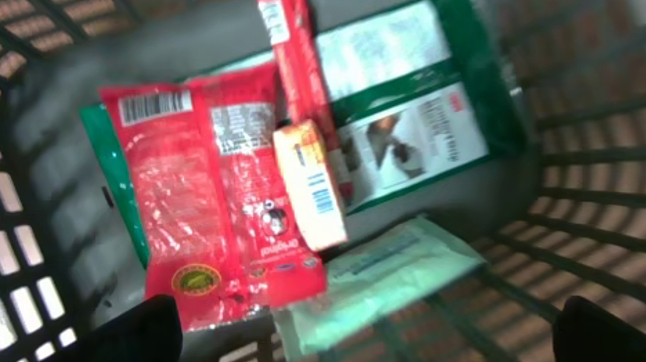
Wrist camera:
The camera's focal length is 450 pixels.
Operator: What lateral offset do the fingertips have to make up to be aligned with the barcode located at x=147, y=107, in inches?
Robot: 5.3in left
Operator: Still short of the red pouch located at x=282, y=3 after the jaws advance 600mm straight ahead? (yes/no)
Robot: no
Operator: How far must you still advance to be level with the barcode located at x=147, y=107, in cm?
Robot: 19.2cm
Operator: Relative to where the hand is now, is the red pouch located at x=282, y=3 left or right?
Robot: left
